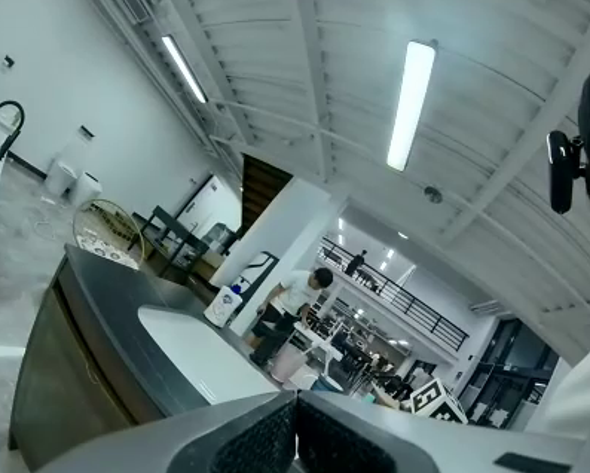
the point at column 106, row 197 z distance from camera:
3.66 m
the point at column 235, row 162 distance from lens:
4.59 m
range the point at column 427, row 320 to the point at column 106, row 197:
7.11 m
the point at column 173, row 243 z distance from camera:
3.64 m
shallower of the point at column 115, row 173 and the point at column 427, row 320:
The point at column 115, row 173
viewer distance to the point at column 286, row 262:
2.89 m
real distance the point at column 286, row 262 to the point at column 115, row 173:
3.73 m
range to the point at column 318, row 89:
2.16 m
